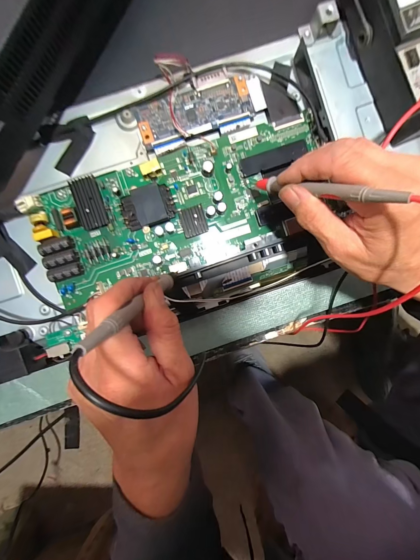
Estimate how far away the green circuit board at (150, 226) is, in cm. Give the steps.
Edge pixels: (33, 232), (314, 145)
Physical size ≈ 30.5 cm
Apparent size = √((314 − 33)² + (232 − 145)²) = 294 px
Focal length ≈ 250 px
Depth = focal length × physical size / apparent size = 250 × 30.5 / 294 = 25.9 cm
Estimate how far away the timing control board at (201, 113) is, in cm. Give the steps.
Edge pixels: (139, 133), (248, 91)
Physical size ≈ 12.0 cm
Apparent size = √((248 − 139)² + (133 − 91)²) = 117 px
Depth = focal length × physical size / apparent size = 250 × 12.0 / 117 = 25.6 cm
